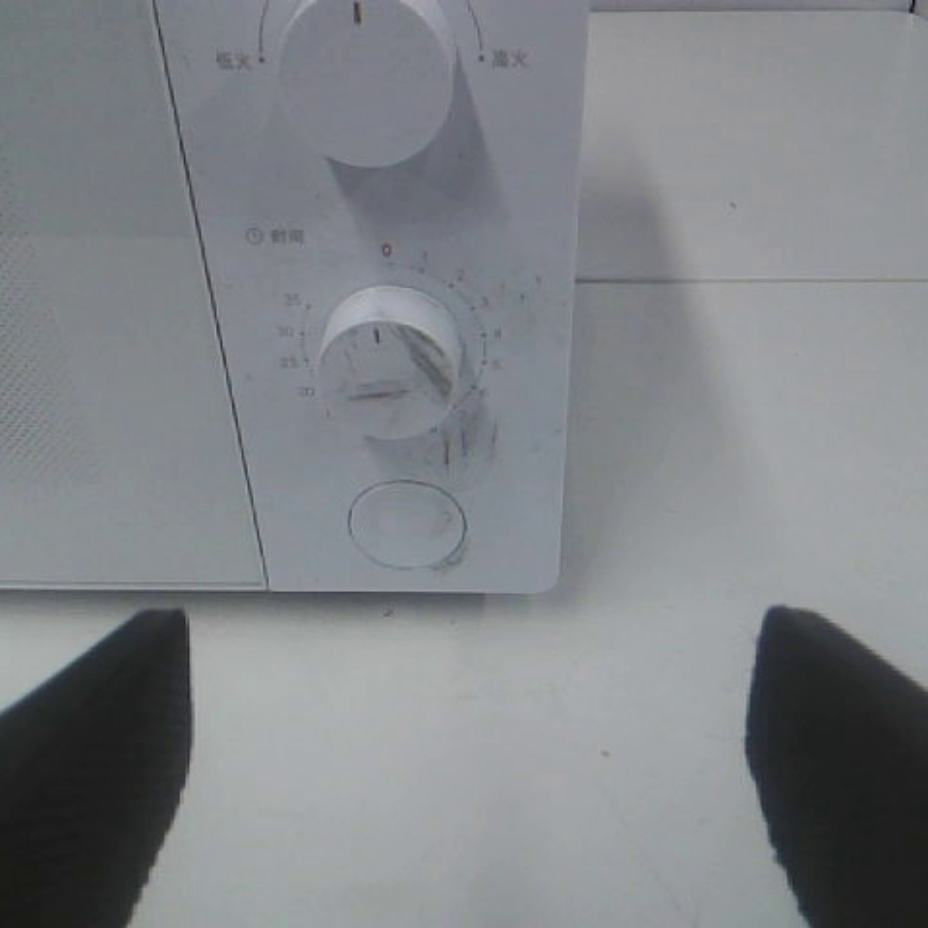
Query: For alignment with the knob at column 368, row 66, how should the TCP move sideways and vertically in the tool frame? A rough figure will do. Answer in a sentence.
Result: Centering the claw on the knob at column 368, row 66 means moving it 2 centimetres left and 7 centimetres up.
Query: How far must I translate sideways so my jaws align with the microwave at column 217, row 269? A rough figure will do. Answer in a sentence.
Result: The left-right offset of the microwave with respect to the end effector is 6 centimetres left.
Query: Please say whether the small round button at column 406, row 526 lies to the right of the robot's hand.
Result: no
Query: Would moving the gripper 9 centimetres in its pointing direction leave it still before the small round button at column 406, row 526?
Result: yes
